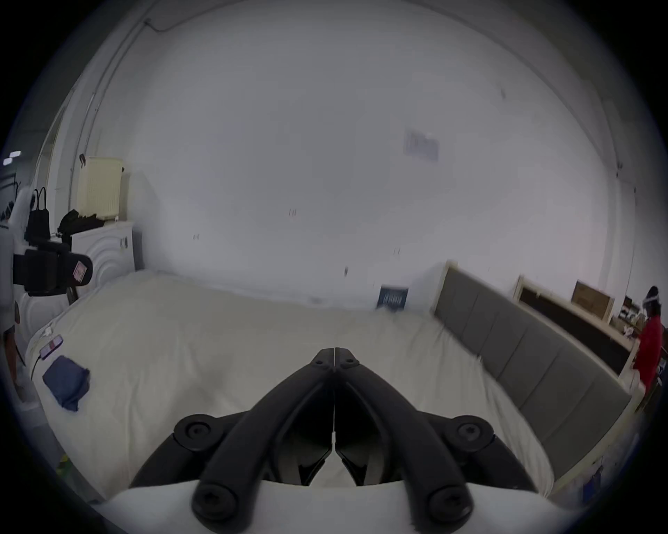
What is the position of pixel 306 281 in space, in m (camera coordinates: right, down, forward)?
(-0.105, 0.052, 0.742)

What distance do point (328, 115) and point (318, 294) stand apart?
671mm

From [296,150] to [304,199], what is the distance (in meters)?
0.181

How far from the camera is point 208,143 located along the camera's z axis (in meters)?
0.567

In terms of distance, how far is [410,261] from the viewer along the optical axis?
73.8cm

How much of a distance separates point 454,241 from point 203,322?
3.176 ft

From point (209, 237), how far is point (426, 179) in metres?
0.864

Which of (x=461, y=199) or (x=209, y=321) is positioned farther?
(x=461, y=199)

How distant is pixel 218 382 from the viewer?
34.6cm

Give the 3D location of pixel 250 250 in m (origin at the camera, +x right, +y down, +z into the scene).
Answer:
(-0.313, -0.065, 0.699)

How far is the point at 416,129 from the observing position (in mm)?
585

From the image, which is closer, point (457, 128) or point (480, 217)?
point (457, 128)

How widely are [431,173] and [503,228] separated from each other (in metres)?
0.477

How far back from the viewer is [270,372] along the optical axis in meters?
0.412

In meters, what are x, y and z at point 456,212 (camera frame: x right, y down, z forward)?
(0.499, -0.221, 0.684)

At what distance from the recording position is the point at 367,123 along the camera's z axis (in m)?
0.580

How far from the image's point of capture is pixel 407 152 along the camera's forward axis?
61.5 cm

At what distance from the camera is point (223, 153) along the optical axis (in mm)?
585

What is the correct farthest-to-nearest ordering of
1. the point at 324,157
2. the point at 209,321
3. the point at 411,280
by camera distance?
1. the point at 411,280
2. the point at 324,157
3. the point at 209,321

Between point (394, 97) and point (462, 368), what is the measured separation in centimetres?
96.9

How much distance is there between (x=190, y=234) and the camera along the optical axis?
66.7cm

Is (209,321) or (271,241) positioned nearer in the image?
(209,321)

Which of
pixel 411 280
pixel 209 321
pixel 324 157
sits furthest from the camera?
pixel 411 280
